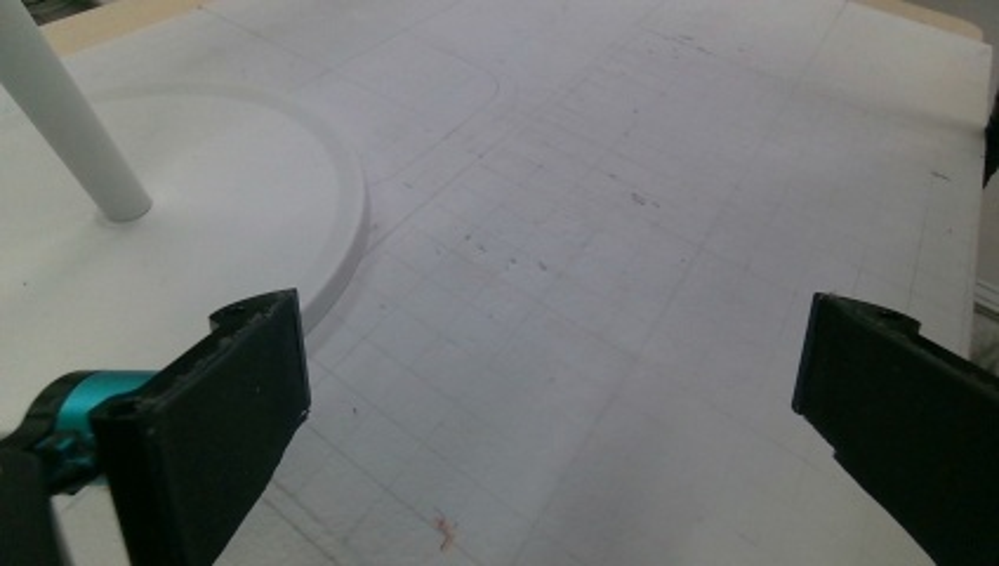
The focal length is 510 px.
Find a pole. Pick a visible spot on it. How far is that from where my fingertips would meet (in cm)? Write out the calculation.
Where the fingertips would meet: pixel (543, 317), depth ≈ 11.4 cm
Pole: pixel (36, 79), depth ≈ 17.3 cm
Forward = object depth − fingertip depth = 17.3 − 11.4 = 5.9 cm
Right of the fingertips ≈ -16.7 cm
Down from the fingertips ≈ -7.7 cm
Total distance = √(forward² + right² + down²) = √(5.9² + (-16.7)² + (-7.7)²) = 19.3 cm
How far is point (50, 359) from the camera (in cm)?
17.9
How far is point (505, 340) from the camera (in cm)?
21.2
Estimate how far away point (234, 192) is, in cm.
23.8
